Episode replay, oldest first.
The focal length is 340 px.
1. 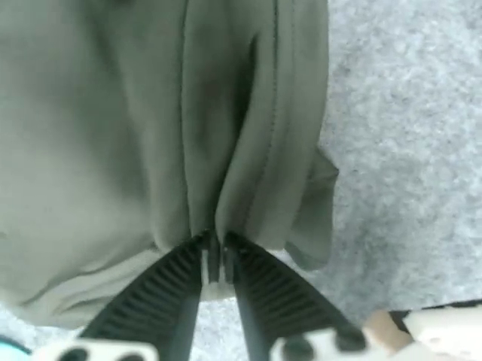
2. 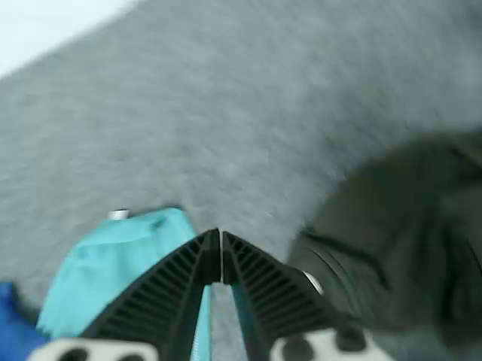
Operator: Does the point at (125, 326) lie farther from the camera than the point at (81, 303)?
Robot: No.
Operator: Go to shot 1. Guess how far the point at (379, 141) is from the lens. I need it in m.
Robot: 0.138
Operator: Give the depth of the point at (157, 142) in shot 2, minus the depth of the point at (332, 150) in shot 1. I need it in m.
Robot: 0.153
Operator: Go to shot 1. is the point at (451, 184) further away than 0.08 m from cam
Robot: Yes.
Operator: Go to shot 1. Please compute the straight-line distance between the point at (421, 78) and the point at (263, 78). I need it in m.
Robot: 0.059
